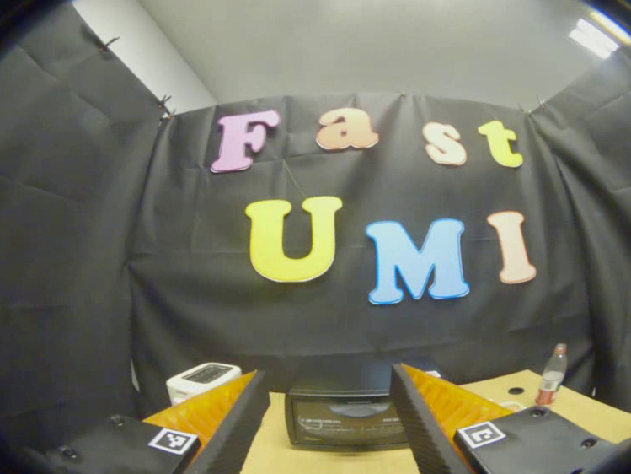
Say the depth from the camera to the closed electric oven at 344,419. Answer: ~0.441 meters
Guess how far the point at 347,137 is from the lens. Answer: ~1.109 meters
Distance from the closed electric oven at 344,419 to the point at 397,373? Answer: ~0.465 meters
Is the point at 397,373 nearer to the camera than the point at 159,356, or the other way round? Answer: the point at 397,373
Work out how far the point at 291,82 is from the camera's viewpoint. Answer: ~2.104 meters
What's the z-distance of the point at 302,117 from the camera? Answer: ~1.177 meters
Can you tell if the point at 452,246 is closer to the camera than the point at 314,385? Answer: no
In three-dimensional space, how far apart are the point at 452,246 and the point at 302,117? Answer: ~0.936 meters
